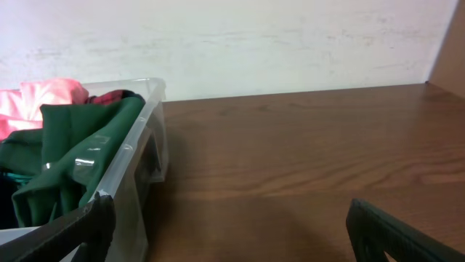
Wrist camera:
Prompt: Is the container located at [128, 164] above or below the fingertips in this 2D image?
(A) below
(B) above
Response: (B) above

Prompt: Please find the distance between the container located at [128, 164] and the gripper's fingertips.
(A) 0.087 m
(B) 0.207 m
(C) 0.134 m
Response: (C) 0.134 m

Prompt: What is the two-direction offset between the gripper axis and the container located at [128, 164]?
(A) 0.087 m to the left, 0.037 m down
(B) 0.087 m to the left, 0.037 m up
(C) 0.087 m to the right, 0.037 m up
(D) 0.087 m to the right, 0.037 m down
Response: (A) 0.087 m to the left, 0.037 m down

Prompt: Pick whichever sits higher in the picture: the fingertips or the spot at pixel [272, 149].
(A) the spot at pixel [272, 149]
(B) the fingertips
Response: (A) the spot at pixel [272, 149]

